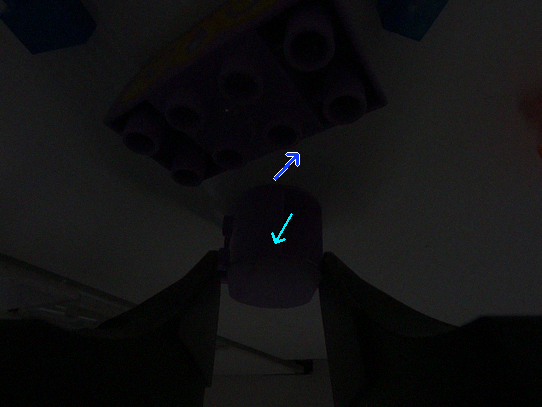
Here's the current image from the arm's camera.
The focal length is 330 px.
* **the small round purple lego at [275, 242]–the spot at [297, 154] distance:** 3 cm.
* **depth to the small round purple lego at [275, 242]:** 12 cm.
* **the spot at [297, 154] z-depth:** 12 cm.
